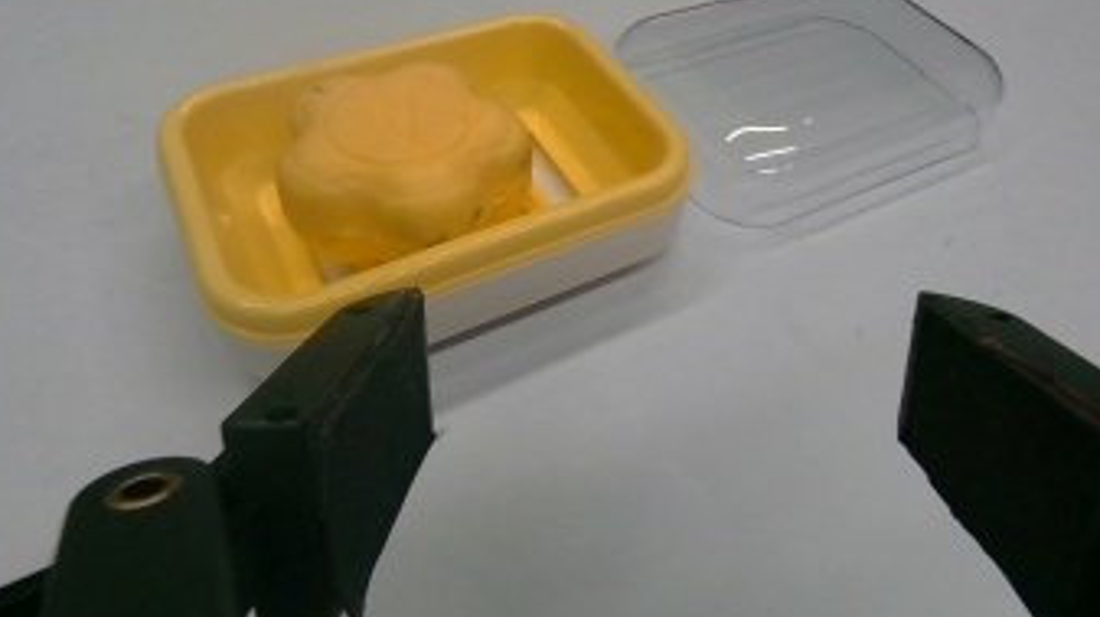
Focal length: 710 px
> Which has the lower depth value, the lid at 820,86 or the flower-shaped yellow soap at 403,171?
the flower-shaped yellow soap
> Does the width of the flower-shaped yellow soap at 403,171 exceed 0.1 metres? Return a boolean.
false
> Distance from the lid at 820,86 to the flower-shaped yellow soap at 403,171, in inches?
roughly 7.3 inches
